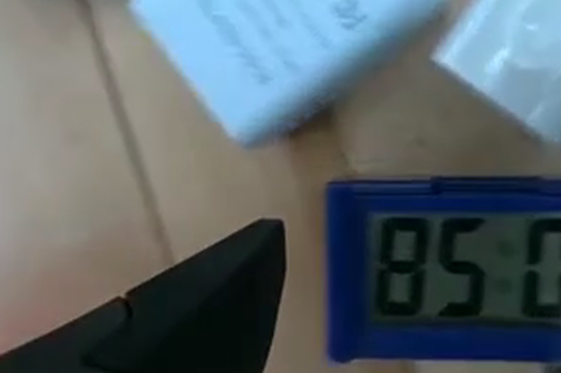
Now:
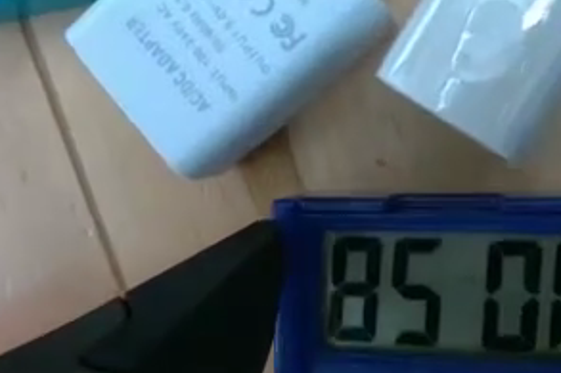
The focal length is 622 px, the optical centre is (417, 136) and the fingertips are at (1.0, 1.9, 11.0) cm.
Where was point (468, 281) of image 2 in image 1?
[509, 256]
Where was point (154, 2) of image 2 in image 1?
out of view
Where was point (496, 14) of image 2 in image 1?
[553, 6]
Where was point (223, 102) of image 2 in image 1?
[284, 76]
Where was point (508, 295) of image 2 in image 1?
[547, 267]
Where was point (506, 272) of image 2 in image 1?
[545, 247]
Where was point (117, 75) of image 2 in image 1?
[183, 45]
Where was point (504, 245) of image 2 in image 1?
[544, 223]
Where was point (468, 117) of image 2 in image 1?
[519, 102]
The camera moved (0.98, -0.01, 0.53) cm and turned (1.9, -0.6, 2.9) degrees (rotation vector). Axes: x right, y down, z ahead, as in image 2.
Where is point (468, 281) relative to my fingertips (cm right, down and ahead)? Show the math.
Same point in image 1: (509, 256)
Lens distortion: small
With the camera's turn undone = (509, 256) rotated by (-1.9, 0.6, -2.9) degrees = (523, 273)
Shift in x = 523 - 468 = 55 px
Pixels from centre = 523 - 417 = 106 px
Depth = (focal length * move right - pixels from centre * move ahead) / shift = (622 * 0.98 - 106 * 0.53) / 55 = (609.56 - 56.18) / 55 = 553.38 / 55 = 10.1 cm
Right of the camera = (x - centre x) * depth / focal length = (468 - 417) * 10.1 / 622 = 0.8 cm
Down from the camera = (y - centre y) * depth / focal length = (281 - 136) * 10.1 / 622 = 2.4 cm
From the fingertips = (right, down, depth) - fingertips = (0.8, 2.4, 10.1) - (1.0, 1.9, 11.0) = (-0.2, 0.5, -0.9) cm
If I closed now, would that point be between the fingertips? yes
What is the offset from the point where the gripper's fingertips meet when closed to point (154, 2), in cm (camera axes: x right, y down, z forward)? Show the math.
Same point in image 1: out of view, so can't triangulate
Depth by eye ~ 10.4 cm
Right of the camera = (x - centre x) * depth / focal length = (154 - 417) * 10.4 / 622 = -4.4 cm
Down from the camera = (y - centre y) * depth / focal length = (2 - 136) * 10.4 / 622 = -2.2 cm
From the fingertips = (right, down, depth) - fingertips = (-4.4, -2.2, 10.4) - (1.0, 1.9, 11.0) = (-5.4, -4.1, -0.6) cm
If I closed now, would that point be between the fingertips? no
